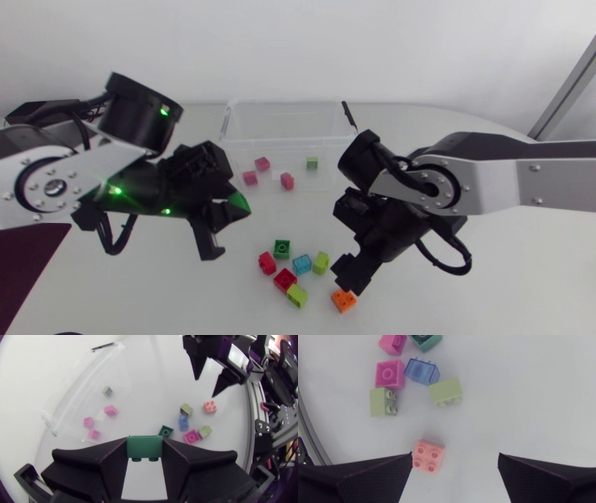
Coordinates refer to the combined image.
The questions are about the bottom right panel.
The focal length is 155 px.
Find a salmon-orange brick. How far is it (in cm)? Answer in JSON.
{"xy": [428, 455], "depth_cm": 16.3}
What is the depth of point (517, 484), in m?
0.08
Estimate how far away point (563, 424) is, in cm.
17.5
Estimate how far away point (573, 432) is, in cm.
17.4
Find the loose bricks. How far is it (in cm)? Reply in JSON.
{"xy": [421, 369], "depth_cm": 15.4}
